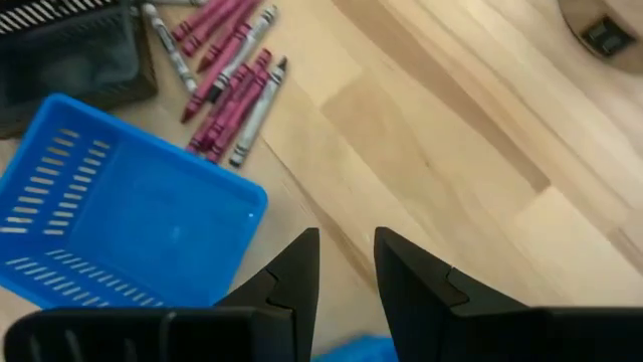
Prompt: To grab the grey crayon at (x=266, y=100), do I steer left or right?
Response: Left

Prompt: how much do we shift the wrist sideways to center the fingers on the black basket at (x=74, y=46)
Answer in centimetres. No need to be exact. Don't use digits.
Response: Twenty-one centimetres to the left

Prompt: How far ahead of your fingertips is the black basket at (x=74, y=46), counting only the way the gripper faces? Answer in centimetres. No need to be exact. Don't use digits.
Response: Nineteen centimetres

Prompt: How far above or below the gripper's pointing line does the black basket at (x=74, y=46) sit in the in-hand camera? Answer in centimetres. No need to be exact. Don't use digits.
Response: Seven centimetres up

